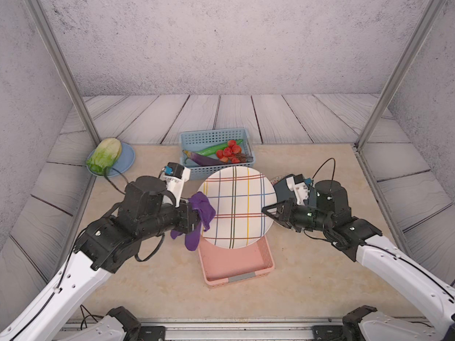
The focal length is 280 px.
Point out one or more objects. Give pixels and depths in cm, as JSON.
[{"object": "green cucumber", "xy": [208, 151], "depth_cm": 118.4}]
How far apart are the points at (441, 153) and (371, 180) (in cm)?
34.5
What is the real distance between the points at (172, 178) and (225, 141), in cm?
66.7
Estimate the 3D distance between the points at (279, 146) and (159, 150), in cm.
54.4
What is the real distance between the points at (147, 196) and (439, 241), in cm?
89.7
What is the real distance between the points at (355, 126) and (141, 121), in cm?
93.1
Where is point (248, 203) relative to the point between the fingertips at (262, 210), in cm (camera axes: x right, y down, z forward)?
-3.8, -1.5, 2.3
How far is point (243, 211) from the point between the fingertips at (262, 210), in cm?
5.7
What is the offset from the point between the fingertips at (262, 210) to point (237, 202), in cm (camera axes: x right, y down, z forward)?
-6.7, -1.7, 4.0
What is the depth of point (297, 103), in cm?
111.1
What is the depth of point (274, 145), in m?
1.255
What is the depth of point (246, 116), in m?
1.163
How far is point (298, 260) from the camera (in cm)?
89.9
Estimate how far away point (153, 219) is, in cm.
50.9
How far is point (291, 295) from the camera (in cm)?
82.7
